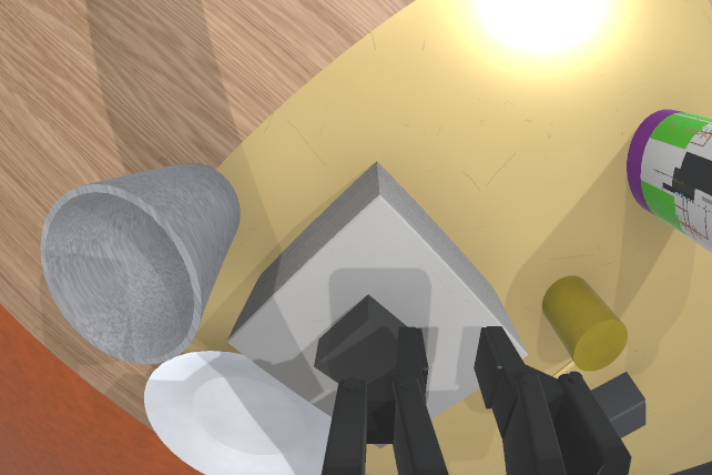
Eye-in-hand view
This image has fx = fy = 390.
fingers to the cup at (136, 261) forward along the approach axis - 5.8 cm
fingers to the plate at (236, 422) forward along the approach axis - 9.0 cm
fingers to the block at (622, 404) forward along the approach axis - 6.8 cm
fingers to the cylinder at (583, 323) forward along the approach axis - 5.0 cm
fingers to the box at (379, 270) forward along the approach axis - 2.6 cm
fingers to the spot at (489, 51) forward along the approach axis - 9.3 cm
